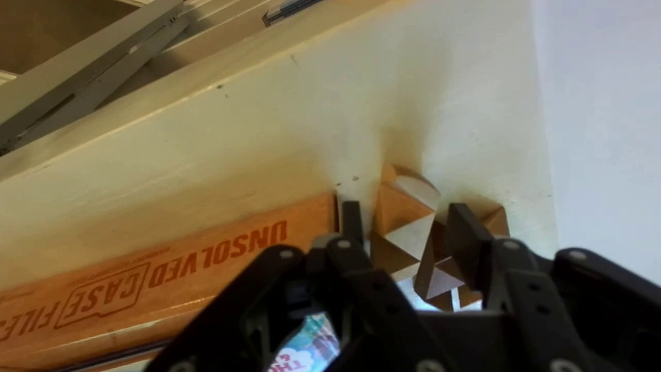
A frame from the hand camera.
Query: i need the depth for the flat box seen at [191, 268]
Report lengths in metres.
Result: Roughly 0.186 metres
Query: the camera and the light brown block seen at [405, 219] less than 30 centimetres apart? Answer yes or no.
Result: Yes
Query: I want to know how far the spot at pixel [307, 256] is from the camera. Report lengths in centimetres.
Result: Roughly 12.6 centimetres
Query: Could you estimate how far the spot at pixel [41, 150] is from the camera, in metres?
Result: Roughly 0.202 metres
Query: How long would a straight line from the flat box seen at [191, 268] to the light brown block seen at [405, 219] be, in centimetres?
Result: Roughly 10.8 centimetres
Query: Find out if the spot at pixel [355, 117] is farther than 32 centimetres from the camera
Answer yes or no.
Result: No
